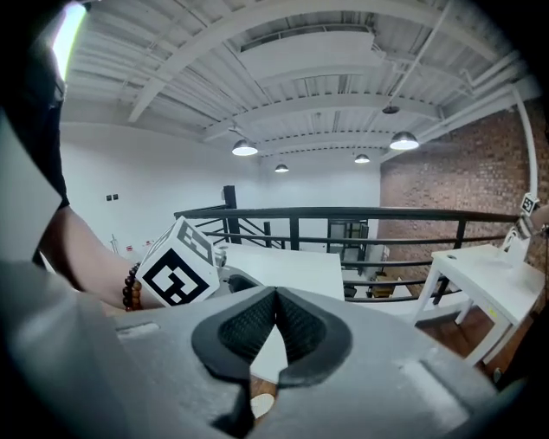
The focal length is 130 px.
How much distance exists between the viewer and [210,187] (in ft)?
11.847

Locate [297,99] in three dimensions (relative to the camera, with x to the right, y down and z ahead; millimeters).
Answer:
(447, -2402, 2058)

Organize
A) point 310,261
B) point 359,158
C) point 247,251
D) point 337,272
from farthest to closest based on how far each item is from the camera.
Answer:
point 359,158 → point 247,251 → point 310,261 → point 337,272

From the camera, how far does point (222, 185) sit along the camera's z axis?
4.043 meters

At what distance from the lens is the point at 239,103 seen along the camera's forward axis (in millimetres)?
2136

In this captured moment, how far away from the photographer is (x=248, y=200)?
216.89 inches

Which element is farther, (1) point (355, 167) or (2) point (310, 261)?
(1) point (355, 167)

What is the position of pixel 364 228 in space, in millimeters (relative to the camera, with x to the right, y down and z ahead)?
(4358, 413, 5573)

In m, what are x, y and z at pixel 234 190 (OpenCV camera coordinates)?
(-0.792, -0.579, 2.492)

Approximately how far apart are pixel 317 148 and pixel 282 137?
75.79 inches

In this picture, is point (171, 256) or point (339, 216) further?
point (339, 216)

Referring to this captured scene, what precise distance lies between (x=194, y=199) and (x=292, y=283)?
11.638 feet

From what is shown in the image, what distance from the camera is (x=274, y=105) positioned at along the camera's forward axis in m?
2.230

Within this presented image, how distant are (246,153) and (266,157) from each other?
3.695m

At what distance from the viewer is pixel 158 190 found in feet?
7.434

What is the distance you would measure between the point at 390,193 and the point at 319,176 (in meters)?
3.026

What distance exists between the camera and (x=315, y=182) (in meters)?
5.641

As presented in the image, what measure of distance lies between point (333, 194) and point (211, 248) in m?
6.133

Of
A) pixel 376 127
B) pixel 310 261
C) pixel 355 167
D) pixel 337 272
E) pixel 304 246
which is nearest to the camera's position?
pixel 337 272

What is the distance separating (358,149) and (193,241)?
6.657m

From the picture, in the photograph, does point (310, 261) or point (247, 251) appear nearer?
point (310, 261)

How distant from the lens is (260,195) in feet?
20.962

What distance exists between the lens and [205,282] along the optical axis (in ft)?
0.380
